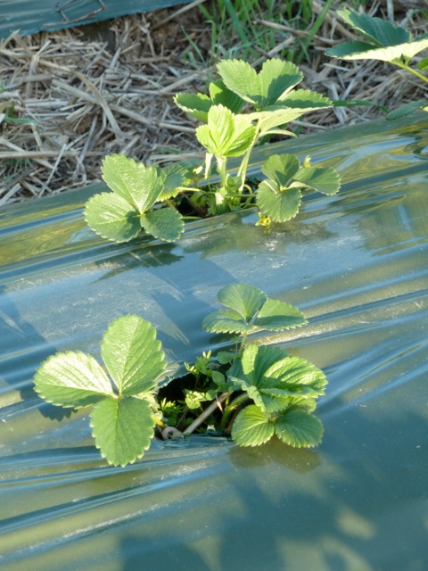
how far away is the plant stem near (247, 158) from the camera in this shot
Measure in inches. Digits only.

42.3

Please determine how far apart the green leaf near (259, 82) and the plant crown near (210, 388) are. Measure in inches. Digits only.

13.3

From where this photo was taken, how far away is the plant crown near (210, 388) (inches)? Digits only.

34.9

nearer the camera? point (396, 402) or the green leaf near (259, 82)

point (396, 402)

